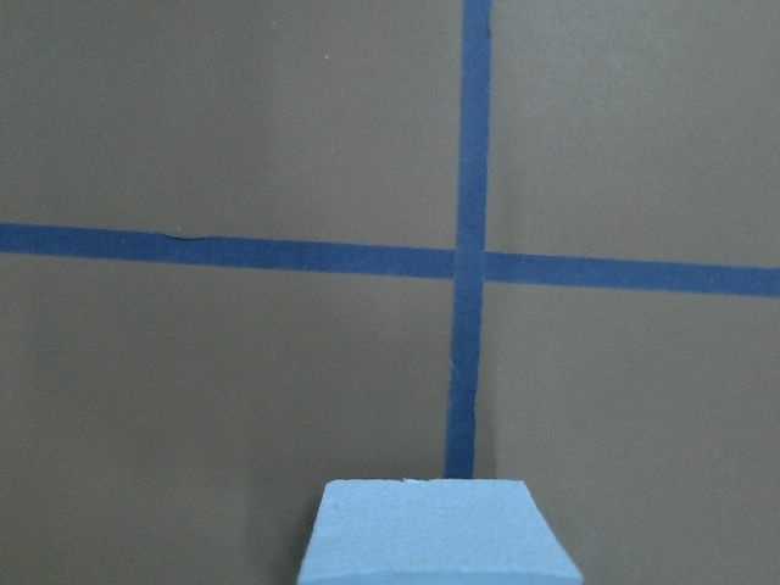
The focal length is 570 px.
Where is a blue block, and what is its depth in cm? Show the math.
Pixel: (383, 530)
Opposite edges: (313, 531), (550, 531)
Size in the image = 550 − 313 = 237 px
Physical size ≈ 5.5 cm
Distance from the camera = focal length × physical size / size in the image = 570 × 5.5 / 237 = 13.2 cm
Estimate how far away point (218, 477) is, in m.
0.189
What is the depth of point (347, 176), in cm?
19.3
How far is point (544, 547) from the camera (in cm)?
12.6
